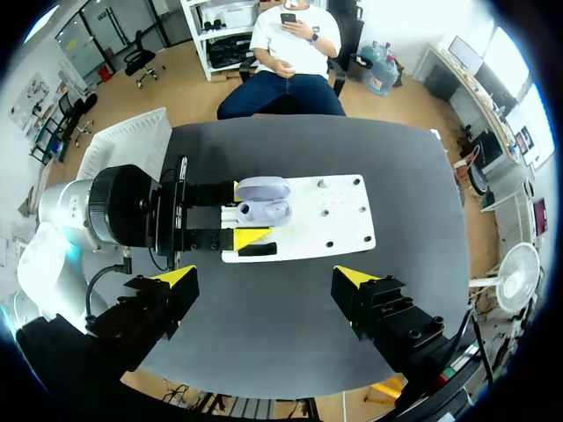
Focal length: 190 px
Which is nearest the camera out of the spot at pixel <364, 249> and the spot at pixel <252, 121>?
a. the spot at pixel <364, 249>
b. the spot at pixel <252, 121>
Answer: a. the spot at pixel <364, 249>
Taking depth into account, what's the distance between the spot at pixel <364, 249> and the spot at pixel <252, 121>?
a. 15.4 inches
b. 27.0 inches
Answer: a. 15.4 inches
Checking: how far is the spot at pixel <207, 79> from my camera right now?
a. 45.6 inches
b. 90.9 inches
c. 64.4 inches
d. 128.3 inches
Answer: c. 64.4 inches
